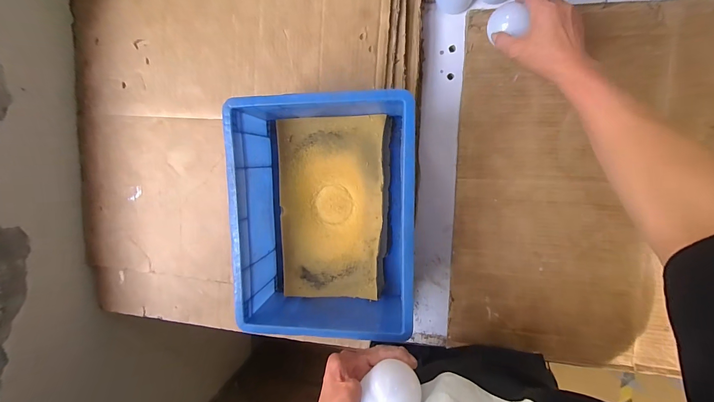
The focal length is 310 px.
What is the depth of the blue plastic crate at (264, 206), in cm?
47.3
